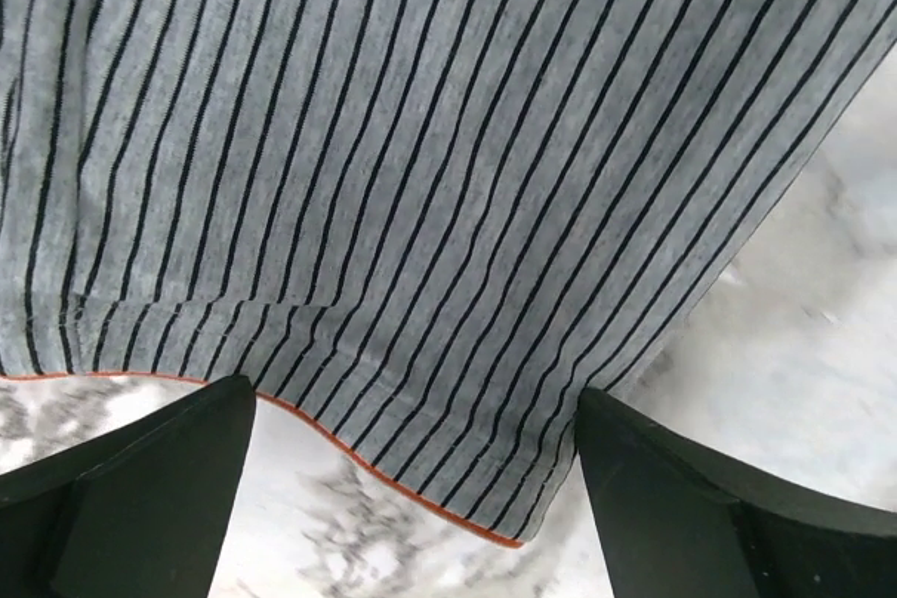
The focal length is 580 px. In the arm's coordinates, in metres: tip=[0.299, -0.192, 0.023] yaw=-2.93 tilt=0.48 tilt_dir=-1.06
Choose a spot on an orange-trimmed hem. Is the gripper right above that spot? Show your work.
Orange-trimmed hem: at (302, 416)
Going straight down, the gripper lands at: (402, 404)
Gap right in the image ~ -0.026 m
Gap up in the image ~ -0.004 m
Image right, in the arm's axes = (cos(yaw), sin(yaw)) = (cos(-2.93), sin(-2.93)) = (-0.978, -0.210)
Image up, in the arm's axes = (-sin(yaw), cos(yaw)) = (0.210, -0.978)
Move = gap right * image right + gap up * image up = -0.026 * (-0.978, -0.210) + (-0.004) * (0.210, -0.978) = (0.025, 0.009) m
New position = tip + move = (0.299, -0.192) + (0.025, 0.009) = (0.324, -0.183) m
Length of the move = sqrt(0.025**2 + 0.009**2) = 0.027 m
Lined up (within 0.02 m)? 0.027 >= 0.02, so no
